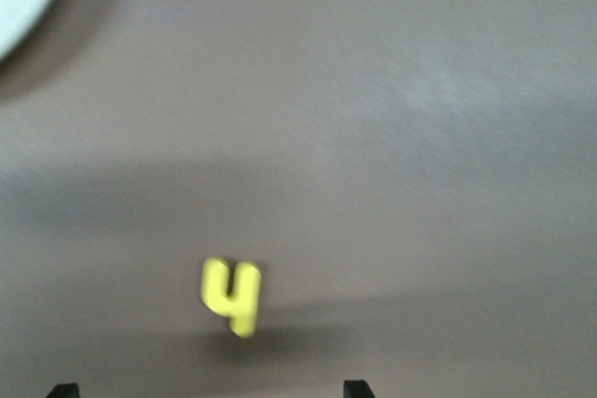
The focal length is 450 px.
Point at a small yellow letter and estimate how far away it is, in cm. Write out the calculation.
Position in the image: (237, 307)
Edges: (201, 295), (257, 300)
Size in the image = √((257 - 201)² + (300 - 295)²) = 56 px
True size ≈ 2.5 cm
Distance = focal length · true size / size in the image = 450 · 2.5 / 56 = 20.1 cm
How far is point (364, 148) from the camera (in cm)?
19.3
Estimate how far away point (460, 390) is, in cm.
20.9
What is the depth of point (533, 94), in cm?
18.7
